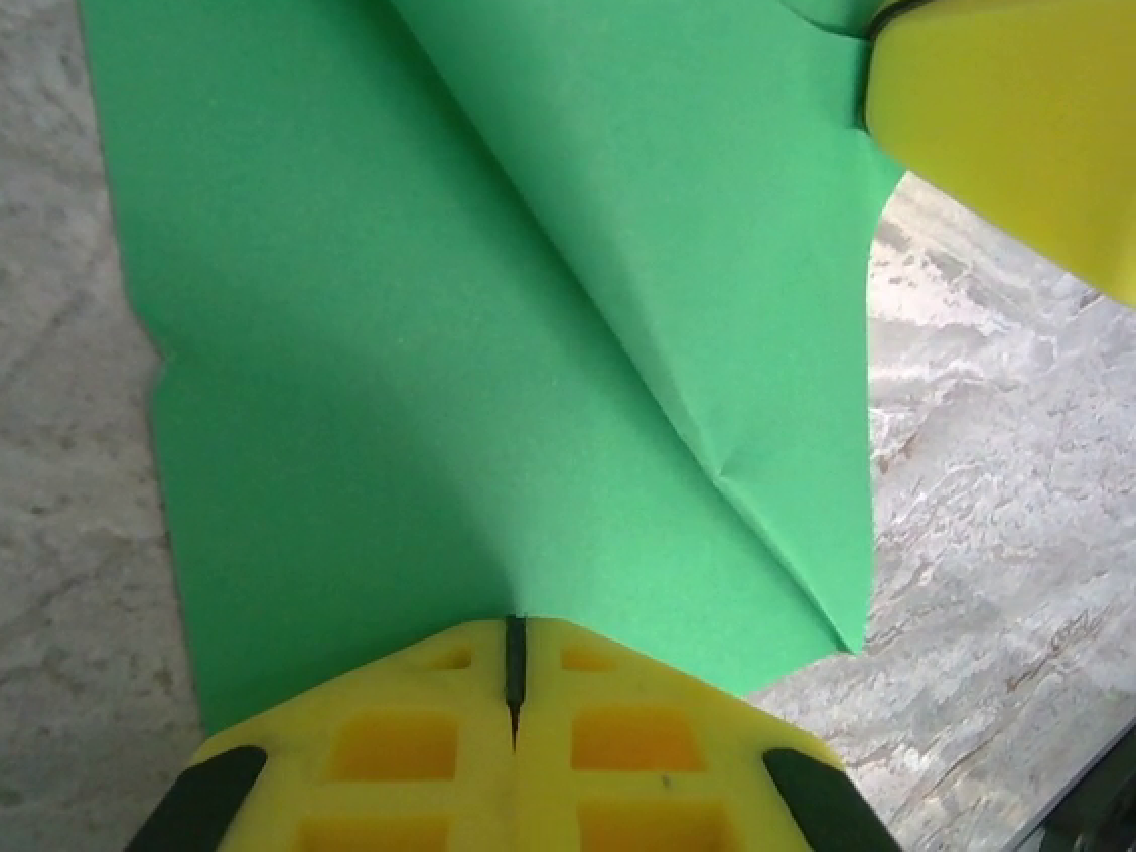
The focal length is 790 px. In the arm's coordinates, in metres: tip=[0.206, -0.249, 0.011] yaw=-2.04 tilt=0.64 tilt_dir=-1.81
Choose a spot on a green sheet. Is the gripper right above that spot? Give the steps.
Green sheet: at (498, 192)
Where the gripper would land: (502, 658)
Error right in the picture ≈ -0.001 m
Error up in the picture ≈ 0.055 m
Picture right, in the arm's axes = (cos(yaw), sin(yaw)) = (cos(-2.04), sin(-2.04)) = (-0.452, -0.892)
Picture up, in the arm's axes = (-sin(yaw), cos(yaw)) = (0.892, -0.452)
Move = error right · picture right + error up · picture up = -0.001 · (-0.452, -0.892) + 0.055 · (0.892, -0.452) = (0.050, -0.024) m
Goal = tip + move = (0.206, -0.249) + (0.050, -0.024) = (0.256, -0.273) m
Distance to move = √(0.050² + (-0.024)²) = 0.055 m
Lined up (within 0.02 m)? 0.055 ≥ 0.02, so no
